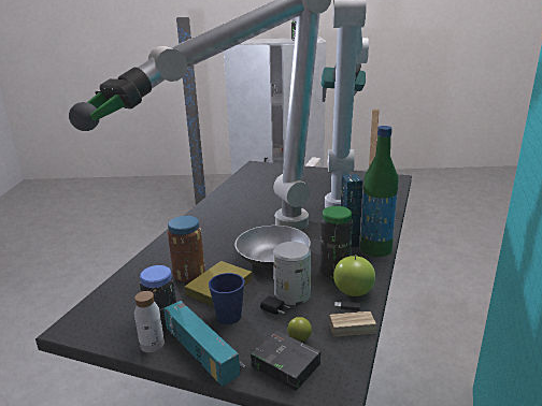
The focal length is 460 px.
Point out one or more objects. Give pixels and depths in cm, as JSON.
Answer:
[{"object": "box", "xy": [353, 203], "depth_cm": 107.0}, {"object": "jar", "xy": [334, 237], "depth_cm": 94.9}, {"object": "plug", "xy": [273, 305], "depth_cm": 88.7}, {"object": "can", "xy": [291, 273], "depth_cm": 87.8}]

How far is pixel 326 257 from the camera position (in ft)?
3.21

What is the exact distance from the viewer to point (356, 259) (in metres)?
0.92

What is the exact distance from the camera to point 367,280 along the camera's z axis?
0.90 metres

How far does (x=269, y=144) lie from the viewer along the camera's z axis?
242.1 cm

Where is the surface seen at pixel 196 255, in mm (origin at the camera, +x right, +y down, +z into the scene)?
(-158, 111, 976)

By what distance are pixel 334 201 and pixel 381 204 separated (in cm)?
27.5

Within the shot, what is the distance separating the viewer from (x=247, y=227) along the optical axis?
123.4 cm

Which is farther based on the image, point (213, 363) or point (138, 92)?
point (138, 92)

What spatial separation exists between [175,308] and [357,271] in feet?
1.16

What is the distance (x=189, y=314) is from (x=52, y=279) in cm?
213.6

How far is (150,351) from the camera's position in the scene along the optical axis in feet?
2.64

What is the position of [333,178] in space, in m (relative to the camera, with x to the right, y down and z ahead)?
(0.177, -0.067, 1.279)

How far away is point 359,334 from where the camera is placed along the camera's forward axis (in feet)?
2.72

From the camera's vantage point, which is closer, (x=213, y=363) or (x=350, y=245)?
(x=213, y=363)

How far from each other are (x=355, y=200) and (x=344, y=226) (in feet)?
0.47

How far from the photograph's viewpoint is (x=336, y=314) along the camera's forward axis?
0.85 meters
